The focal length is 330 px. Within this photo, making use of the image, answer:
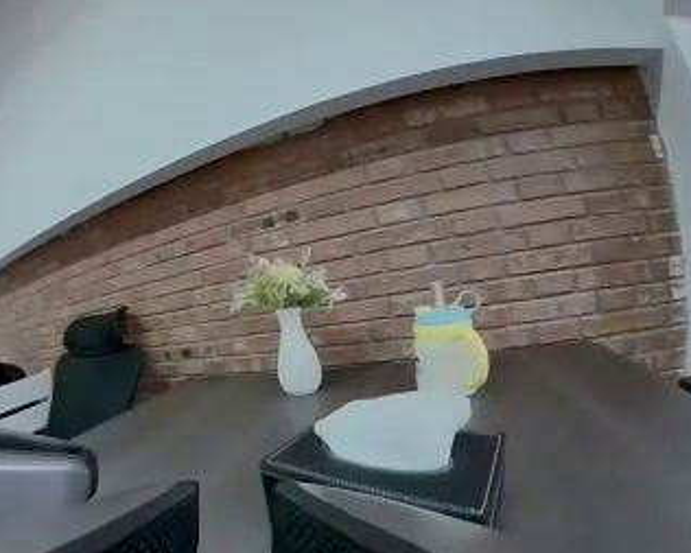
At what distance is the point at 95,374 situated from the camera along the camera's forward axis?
0.855m

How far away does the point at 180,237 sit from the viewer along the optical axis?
3.211 feet

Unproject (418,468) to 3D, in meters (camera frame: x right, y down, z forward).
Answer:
(0.067, 0.153, 0.251)

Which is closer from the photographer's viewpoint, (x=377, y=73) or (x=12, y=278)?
(x=377, y=73)

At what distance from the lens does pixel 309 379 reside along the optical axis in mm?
731

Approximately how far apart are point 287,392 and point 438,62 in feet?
2.758

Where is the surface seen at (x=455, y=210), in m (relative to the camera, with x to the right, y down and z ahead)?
(0.284, -0.167, 0.873)

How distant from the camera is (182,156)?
82.8 cm

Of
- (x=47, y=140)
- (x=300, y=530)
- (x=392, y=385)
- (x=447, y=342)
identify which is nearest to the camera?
(x=300, y=530)

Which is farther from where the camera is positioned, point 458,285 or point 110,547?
point 458,285

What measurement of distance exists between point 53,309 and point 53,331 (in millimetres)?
108

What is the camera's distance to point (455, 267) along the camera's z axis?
87.6 cm

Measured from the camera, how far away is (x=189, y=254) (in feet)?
3.209

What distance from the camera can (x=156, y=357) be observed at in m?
1.010

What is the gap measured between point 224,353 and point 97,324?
0.481 meters

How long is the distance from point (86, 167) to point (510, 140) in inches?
50.42

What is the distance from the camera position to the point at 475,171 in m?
0.863

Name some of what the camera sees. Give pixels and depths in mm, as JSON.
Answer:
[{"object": "box", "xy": [390, 481], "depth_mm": 242}]
